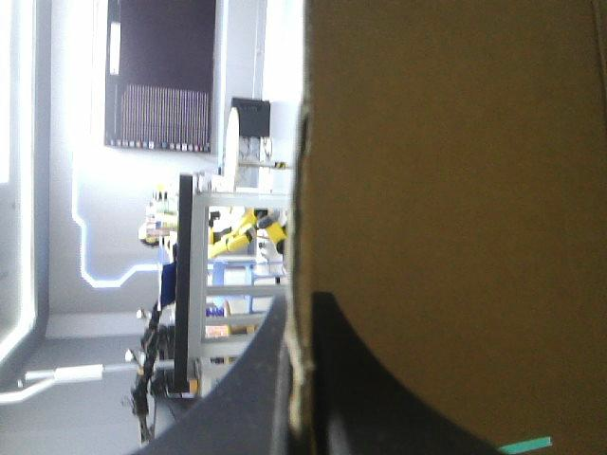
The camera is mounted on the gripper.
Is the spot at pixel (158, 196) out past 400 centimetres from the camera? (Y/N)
N
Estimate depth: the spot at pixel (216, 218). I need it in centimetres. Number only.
361.5
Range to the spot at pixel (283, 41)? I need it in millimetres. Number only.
4835
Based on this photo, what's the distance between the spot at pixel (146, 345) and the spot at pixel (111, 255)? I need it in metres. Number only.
3.267
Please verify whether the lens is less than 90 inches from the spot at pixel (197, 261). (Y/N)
Y
